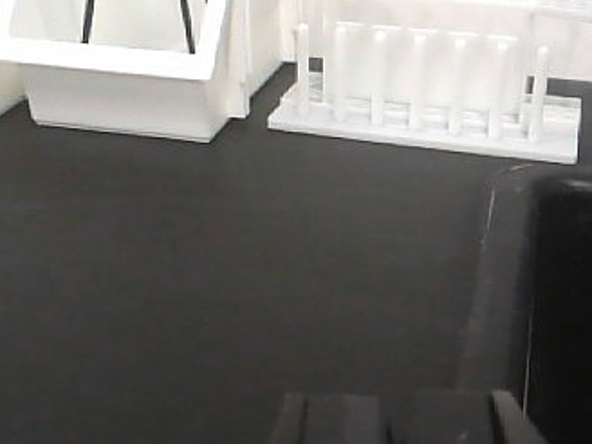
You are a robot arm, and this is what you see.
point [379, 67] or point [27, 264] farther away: point [379, 67]
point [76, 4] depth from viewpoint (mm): 688
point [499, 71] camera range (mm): 625
